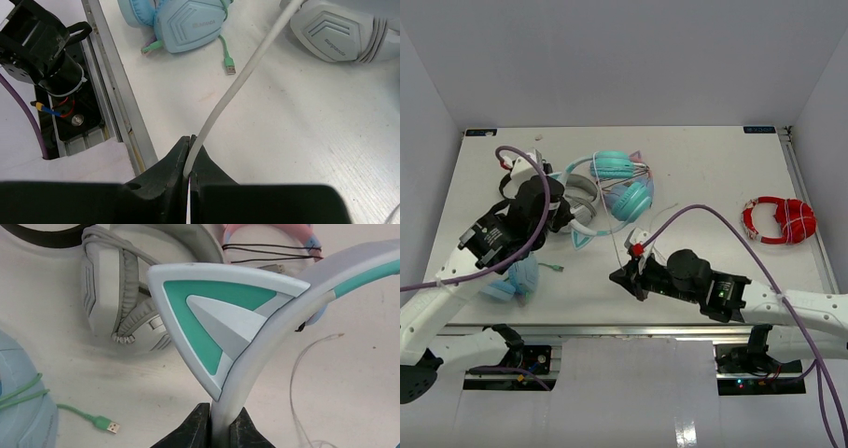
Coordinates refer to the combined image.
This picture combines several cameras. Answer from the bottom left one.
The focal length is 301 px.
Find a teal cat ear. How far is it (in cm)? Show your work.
Position in the image: (220, 318)
Endpoints: (164, 264), (254, 336)
Span in pixels = √((254 - 164)² + (336 - 264)²) = 115 px
Real span ≈ 4.0 cm
Distance from the camera = focal length × real span / span in pixels = 301 × 4.0 / 115 = 10.5 cm
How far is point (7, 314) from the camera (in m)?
0.352
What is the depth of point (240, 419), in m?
0.119
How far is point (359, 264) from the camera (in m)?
0.098
